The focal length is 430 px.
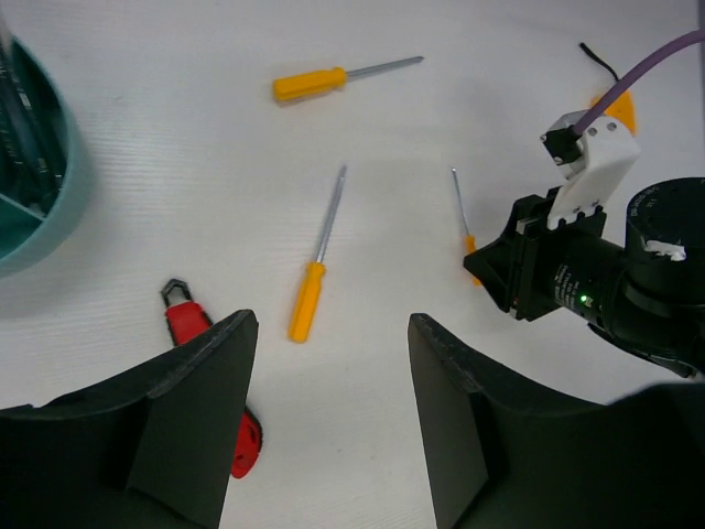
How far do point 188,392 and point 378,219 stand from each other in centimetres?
32.5

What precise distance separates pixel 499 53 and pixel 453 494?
485 mm

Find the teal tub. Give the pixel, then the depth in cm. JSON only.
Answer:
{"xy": [33, 187], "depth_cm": 23.7}

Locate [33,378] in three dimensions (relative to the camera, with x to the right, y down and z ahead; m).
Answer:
(-0.217, 0.074, 0.293)

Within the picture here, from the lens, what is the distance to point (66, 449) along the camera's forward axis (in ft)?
0.167

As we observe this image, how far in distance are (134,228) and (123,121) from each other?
0.261ft

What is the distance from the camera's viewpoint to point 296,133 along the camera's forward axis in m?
0.370

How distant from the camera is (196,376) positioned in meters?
0.094

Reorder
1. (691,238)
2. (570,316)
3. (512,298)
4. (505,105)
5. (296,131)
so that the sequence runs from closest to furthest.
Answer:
(691,238) → (512,298) → (296,131) → (505,105) → (570,316)

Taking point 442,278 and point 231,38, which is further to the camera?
point 442,278

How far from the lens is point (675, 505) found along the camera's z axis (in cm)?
3.5

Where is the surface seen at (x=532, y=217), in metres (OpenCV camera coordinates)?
(0.131, -0.038, 0.304)

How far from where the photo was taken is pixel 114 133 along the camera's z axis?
1.030 feet

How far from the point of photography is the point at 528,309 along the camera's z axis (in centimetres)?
33.6

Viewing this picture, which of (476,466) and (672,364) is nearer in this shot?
(476,466)

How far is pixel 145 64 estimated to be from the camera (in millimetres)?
323

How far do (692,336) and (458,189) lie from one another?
249 mm

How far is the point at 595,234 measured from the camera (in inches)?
12.73
